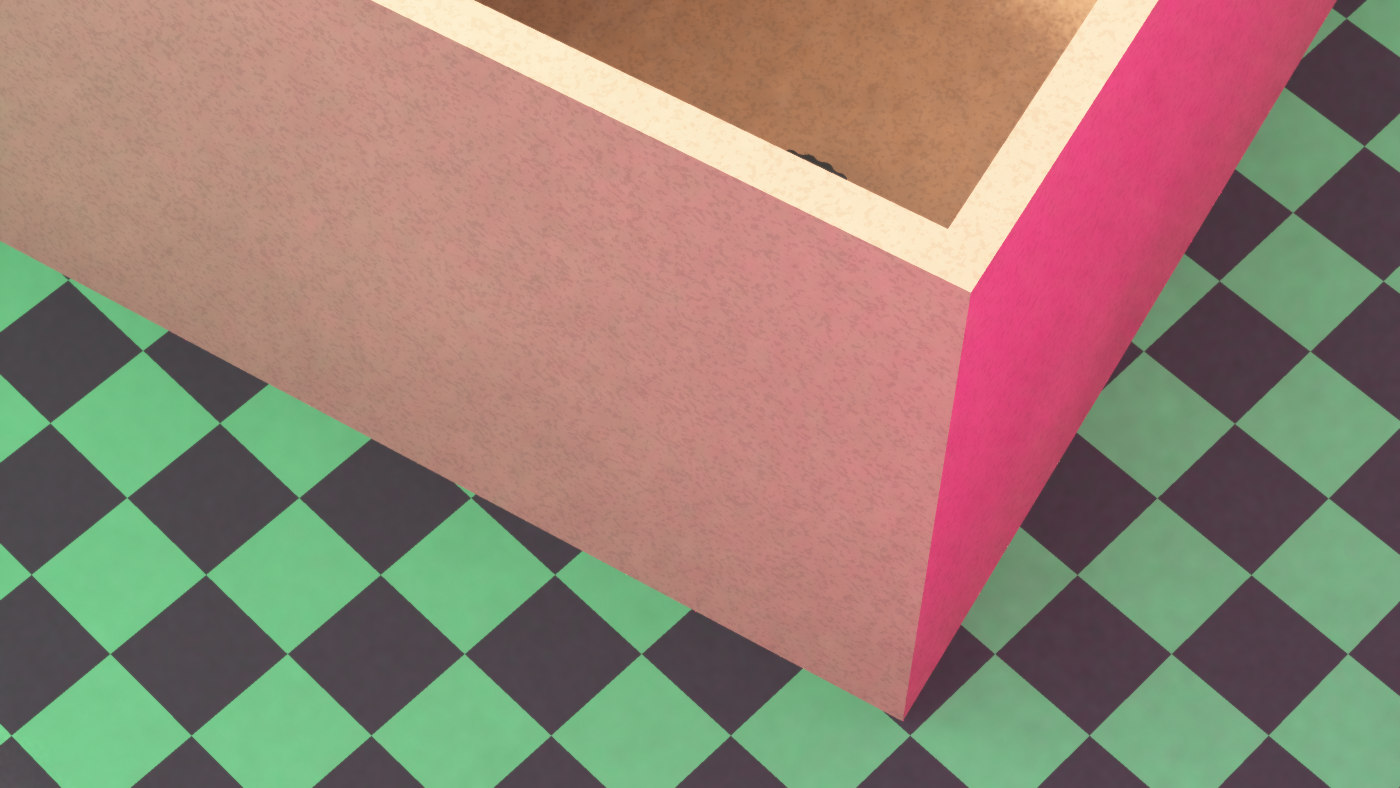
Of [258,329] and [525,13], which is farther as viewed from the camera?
[525,13]

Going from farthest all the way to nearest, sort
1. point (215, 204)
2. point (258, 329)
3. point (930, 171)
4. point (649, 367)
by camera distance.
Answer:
point (930, 171) → point (258, 329) → point (215, 204) → point (649, 367)

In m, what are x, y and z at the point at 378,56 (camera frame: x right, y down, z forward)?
(-0.057, -0.060, 0.521)

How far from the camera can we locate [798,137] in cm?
69.7

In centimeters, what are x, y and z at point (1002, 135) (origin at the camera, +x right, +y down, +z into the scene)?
(7.1, -6.1, 69.7)

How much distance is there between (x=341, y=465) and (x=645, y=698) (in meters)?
0.088

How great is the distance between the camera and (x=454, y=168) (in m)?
0.538

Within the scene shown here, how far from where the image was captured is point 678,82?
70.5cm

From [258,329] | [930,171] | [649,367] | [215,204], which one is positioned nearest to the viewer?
[649,367]

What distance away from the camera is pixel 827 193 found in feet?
1.599

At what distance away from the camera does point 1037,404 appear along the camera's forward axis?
59.2 cm

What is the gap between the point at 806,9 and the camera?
0.716 metres

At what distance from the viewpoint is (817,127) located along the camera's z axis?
698 mm

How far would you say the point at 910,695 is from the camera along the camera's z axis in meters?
0.618

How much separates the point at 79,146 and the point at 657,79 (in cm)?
14.9

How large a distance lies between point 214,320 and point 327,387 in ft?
0.098

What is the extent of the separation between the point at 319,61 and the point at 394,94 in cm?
1.6

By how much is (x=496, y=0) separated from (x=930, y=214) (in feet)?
0.394

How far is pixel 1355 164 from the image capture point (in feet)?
2.288

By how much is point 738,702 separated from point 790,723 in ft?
0.039

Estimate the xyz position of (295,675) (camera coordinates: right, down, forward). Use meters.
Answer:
(-0.086, 0.060, 0.629)

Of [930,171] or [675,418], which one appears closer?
[675,418]
